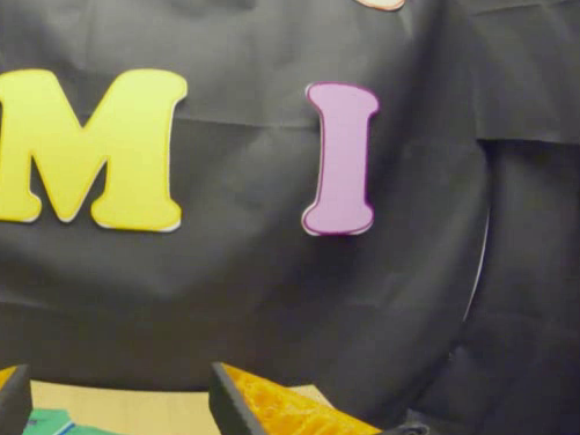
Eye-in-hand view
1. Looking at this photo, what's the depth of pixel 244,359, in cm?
Its depth is about 68 cm.
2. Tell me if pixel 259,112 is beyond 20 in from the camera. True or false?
true
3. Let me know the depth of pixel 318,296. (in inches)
About 28 in.
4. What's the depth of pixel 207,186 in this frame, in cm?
61 cm.
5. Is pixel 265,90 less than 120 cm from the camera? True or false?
true
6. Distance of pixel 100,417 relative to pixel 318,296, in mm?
The distance is about 456 mm.
